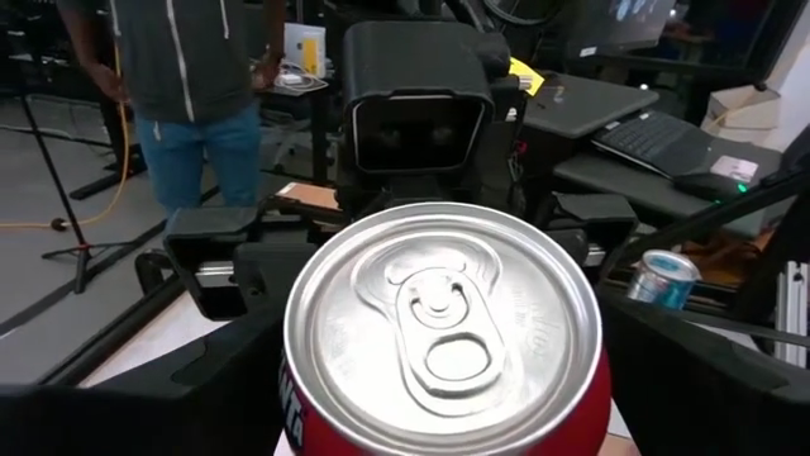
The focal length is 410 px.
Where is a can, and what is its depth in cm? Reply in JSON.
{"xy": [446, 361], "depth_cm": 7.2}
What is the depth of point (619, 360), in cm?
8.9
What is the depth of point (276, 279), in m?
0.13
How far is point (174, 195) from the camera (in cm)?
127.3
